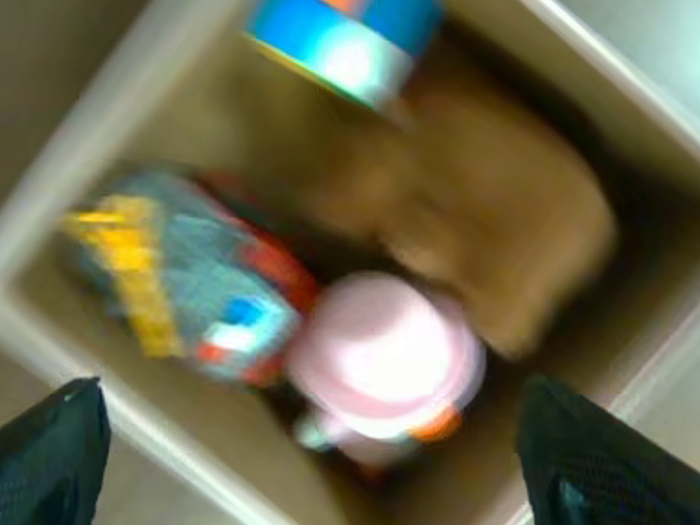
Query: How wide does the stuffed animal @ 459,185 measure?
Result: Approximately 0.096 m
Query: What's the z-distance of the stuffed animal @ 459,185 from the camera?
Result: Approximately 0.213 m
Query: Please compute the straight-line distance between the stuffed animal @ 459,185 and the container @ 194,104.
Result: Approximately 0.138 m
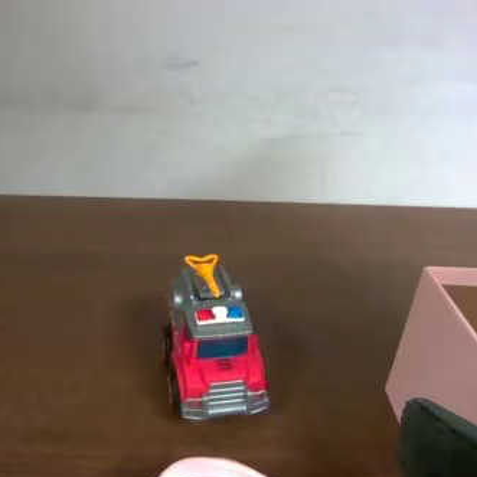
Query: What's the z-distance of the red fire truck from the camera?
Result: Approximately 0.298 m
